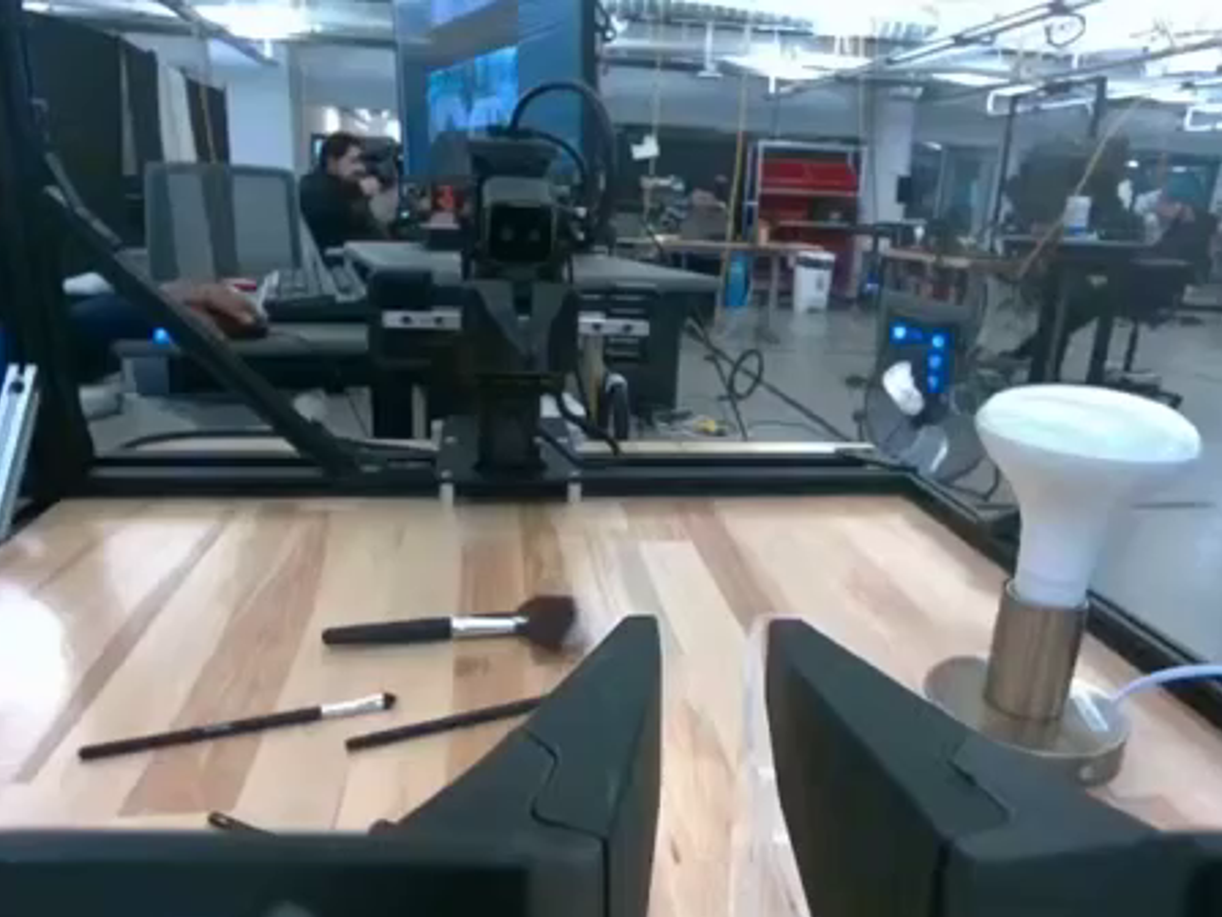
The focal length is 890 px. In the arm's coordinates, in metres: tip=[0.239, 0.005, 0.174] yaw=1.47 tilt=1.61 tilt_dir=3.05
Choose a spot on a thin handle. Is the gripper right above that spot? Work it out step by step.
Thin handle: pixel (429, 629)
Spot straight below the gripper: below the image
Gap right in the image: about -0.110 m
Gap up in the image: about 0.366 m
Image right, in the arm's axes = (cos(yaw), sin(yaw)) = (cos(1.47), sin(1.47)) = (0.101, 0.995)
Image up, in the arm's axes = (-sin(yaw), cos(yaw)) = (-0.995, 0.101)
Move = gap right * image right + gap up * image up = -0.110 * (0.101, 0.995) + 0.366 * (-0.995, 0.101) = (-0.375, -0.072) m
Goal = tip + move = (0.239, 0.005) + (-0.375, -0.072) = (-0.136, -0.067) m
Length of the move = sqrt((-0.375)^2 + (-0.072)^2) = 0.382 m
Lined up (within 0.02 m)? 0.382 >= 0.02, so no
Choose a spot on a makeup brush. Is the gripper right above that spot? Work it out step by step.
Makeup brush: pixel (546, 615)
Spot straight below the gripper: below the image
Gap right in the image: about -0.045 m
Gap up in the image: about 0.391 m
Image right, in the arm's axes = (cos(yaw), sin(yaw)) = (cos(1.47), sin(1.47)) = (0.101, 0.995)
Image up, in the arm's axes = (-sin(yaw), cos(yaw)) = (-0.995, 0.101)
Move = gap right * image right + gap up * image up = -0.045 * (0.101, 0.995) + 0.391 * (-0.995, 0.101) = (-0.394, -0.005) m
Goal = tip + move = (0.239, 0.005) + (-0.394, -0.005) = (-0.155, 0.000) m
Length of the move = sqrt((-0.394)^2 + (-0.005)^2) = 0.394 m
Lined up (within 0.02 m)? 0.394 >= 0.02, so no
